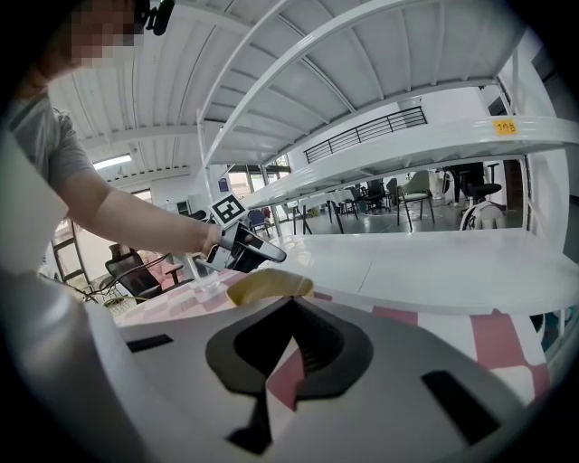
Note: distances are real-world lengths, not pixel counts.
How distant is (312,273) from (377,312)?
39.4 centimetres

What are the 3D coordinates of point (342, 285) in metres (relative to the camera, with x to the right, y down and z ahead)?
(0.172, 0.184, 0.426)

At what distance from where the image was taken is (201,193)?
348.9 cm

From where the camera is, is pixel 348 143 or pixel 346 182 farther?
pixel 348 143

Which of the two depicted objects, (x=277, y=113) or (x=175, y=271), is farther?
(x=175, y=271)

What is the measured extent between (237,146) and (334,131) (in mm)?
6333

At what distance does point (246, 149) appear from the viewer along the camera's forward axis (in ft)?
2.926

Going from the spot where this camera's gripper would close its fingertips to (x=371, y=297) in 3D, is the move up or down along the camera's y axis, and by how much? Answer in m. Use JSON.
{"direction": "down", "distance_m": 0.136}

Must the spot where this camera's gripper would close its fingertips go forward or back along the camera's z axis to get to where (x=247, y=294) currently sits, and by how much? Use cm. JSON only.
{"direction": "forward", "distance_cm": 15.9}

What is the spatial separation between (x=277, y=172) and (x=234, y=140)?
5.092 meters

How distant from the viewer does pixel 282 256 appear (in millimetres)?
300

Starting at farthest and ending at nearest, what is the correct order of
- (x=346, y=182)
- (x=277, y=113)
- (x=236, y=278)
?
(x=277, y=113) > (x=346, y=182) > (x=236, y=278)

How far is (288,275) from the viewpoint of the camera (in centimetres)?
27.3

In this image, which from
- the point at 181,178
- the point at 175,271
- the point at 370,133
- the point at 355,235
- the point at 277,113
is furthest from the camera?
the point at 370,133

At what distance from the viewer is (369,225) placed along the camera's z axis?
7.576 feet

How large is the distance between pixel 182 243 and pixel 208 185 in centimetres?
87.4

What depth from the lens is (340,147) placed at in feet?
17.124

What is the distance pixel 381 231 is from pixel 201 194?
14.157 feet

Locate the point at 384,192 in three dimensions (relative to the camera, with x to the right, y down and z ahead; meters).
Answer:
(2.360, -0.977, 3.022)

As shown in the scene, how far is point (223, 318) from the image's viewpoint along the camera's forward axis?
0.199 feet

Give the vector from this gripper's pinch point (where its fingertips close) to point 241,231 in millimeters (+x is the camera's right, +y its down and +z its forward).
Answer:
(-98, -50, 170)

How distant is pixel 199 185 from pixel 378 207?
5.228 meters

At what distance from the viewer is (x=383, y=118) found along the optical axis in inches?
149.15

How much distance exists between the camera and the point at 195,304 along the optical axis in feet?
0.942

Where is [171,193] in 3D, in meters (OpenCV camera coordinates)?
(-3.211, -0.984, 2.919)

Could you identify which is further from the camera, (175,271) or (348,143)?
(348,143)

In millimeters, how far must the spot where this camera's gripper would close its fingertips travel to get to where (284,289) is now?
162
